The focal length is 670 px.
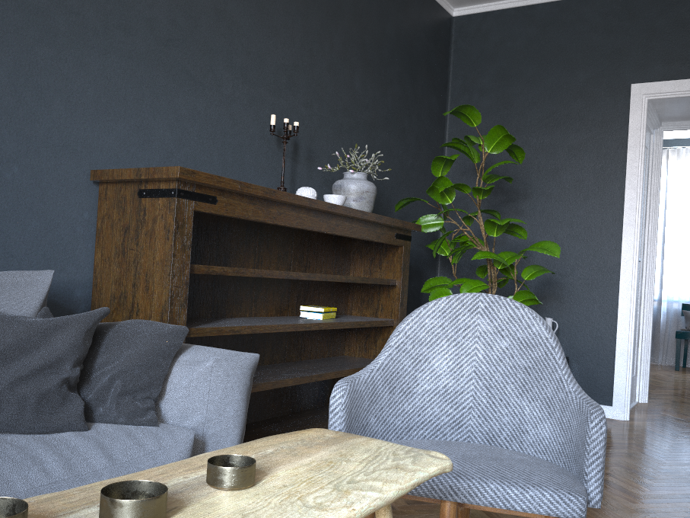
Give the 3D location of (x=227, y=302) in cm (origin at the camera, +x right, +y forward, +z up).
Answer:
(-55, 314, -20)

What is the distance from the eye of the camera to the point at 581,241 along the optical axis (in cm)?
472

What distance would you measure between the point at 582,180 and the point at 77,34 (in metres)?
3.49

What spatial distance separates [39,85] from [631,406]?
4480 mm

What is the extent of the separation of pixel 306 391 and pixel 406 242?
39.9 inches

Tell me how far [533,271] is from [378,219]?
1.05 m

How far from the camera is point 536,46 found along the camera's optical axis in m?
4.98

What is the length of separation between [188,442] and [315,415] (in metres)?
1.93

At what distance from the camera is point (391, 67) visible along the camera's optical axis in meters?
4.51

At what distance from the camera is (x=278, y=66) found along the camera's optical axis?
11.4 ft

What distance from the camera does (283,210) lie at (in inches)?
112

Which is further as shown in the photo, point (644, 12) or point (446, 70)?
point (446, 70)

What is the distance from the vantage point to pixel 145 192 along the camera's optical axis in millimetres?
2415

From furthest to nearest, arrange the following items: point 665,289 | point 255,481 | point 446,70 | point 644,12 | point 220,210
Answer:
point 665,289 → point 446,70 → point 644,12 → point 220,210 → point 255,481

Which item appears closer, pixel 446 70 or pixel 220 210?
pixel 220 210

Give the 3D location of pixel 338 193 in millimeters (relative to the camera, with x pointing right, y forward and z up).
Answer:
(-36, 3598, 346)

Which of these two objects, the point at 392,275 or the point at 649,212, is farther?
the point at 649,212

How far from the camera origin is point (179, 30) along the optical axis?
2.90 meters

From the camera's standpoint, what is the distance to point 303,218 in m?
2.99

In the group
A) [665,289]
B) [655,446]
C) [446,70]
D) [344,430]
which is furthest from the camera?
[665,289]

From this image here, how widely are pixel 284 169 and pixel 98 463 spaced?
6.64 feet

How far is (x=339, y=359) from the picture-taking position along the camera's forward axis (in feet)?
12.5

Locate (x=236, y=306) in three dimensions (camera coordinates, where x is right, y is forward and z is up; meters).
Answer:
(-0.51, 3.20, -0.23)
